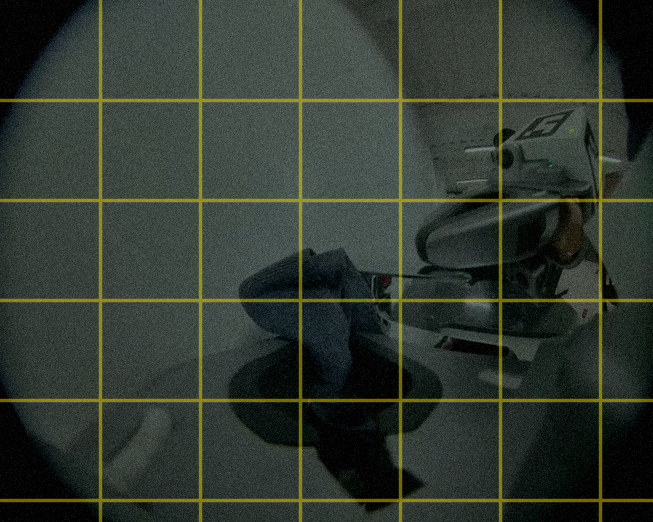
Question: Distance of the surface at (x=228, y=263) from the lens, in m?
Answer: Around 0.098 m.

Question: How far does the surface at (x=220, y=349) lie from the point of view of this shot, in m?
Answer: Around 0.092 m.

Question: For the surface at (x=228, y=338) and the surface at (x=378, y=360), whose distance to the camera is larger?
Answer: The surface at (x=228, y=338).

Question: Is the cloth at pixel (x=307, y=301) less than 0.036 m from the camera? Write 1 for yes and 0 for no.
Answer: 0

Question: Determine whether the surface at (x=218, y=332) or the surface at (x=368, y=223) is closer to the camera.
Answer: The surface at (x=218, y=332).

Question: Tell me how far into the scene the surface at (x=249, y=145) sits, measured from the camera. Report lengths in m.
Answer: Around 0.100 m.

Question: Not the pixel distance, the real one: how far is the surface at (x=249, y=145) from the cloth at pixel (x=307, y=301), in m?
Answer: Around 0.129 m.

